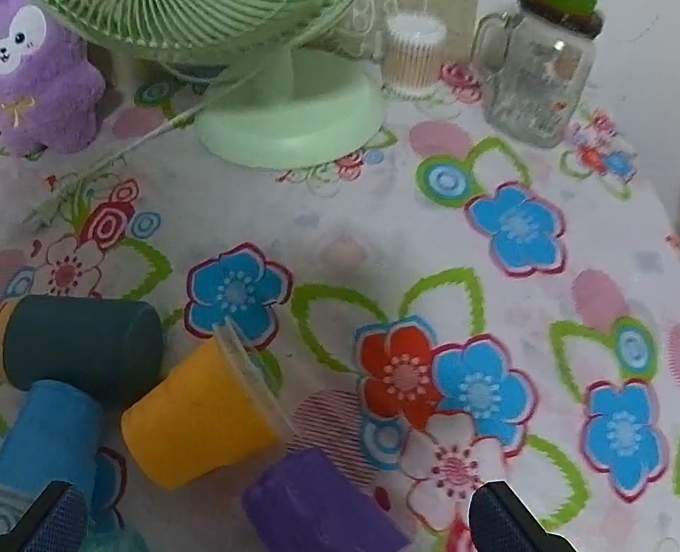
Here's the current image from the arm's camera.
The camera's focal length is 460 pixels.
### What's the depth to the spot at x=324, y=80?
Around 405 millimeters.

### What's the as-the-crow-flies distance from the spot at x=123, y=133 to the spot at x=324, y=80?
About 204 millimeters, straight-line.

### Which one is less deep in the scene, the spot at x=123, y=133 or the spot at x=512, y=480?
It looks like the spot at x=512, y=480 is nearer.

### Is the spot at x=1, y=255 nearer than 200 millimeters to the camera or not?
Nope.

